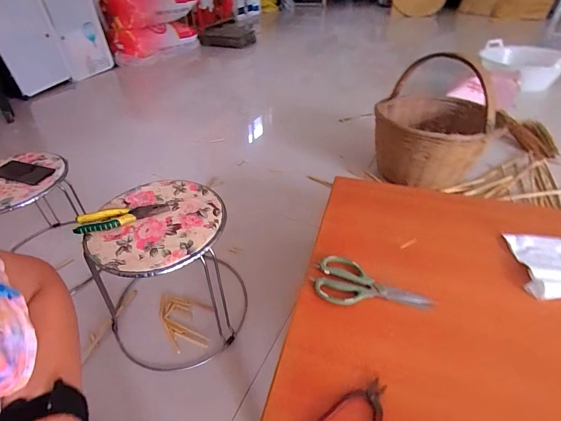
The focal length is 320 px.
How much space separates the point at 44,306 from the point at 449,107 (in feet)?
4.886

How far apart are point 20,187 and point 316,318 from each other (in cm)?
76.3

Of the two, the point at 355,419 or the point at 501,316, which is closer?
the point at 355,419

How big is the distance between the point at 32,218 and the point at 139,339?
576 millimetres

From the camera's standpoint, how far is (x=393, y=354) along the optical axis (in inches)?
20.68

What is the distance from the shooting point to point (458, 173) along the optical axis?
117.6cm

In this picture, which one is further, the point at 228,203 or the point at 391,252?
the point at 228,203

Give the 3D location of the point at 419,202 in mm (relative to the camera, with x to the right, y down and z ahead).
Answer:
(333, -19, 822)

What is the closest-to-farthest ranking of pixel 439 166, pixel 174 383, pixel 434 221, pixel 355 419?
1. pixel 355 419
2. pixel 174 383
3. pixel 434 221
4. pixel 439 166

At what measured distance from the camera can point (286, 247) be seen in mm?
966

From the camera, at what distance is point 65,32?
209.1 cm

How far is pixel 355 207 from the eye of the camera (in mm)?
795

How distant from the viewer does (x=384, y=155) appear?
1287 millimetres

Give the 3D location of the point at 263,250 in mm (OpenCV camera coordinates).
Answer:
(-56, 122, 992)

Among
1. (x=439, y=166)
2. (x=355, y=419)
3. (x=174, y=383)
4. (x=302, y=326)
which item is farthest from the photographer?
(x=439, y=166)

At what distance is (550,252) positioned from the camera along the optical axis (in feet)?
2.272

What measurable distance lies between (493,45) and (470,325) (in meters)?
2.412

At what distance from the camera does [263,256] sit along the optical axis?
38.48 inches

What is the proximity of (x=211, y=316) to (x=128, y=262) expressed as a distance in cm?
32.9

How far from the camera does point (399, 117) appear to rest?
1497mm

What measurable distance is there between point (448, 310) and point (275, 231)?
1.805 ft

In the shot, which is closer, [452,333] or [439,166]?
[452,333]

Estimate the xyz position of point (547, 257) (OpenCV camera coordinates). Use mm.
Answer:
(514, 92, 683)
